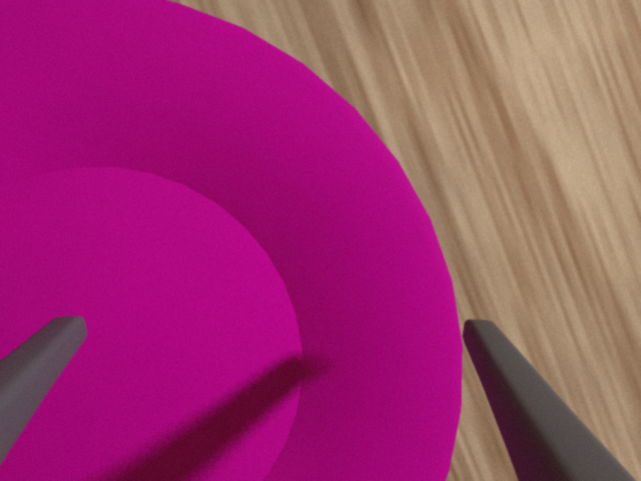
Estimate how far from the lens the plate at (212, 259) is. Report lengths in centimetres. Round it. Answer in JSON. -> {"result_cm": 13}
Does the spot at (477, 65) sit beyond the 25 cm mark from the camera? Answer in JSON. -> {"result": false}
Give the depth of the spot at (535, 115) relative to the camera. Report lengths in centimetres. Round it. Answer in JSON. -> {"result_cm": 13}
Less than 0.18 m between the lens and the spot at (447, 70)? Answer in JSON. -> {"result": true}
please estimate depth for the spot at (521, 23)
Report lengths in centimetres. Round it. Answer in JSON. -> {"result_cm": 13}
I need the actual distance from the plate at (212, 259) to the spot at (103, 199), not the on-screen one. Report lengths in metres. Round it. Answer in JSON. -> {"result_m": 0.03}
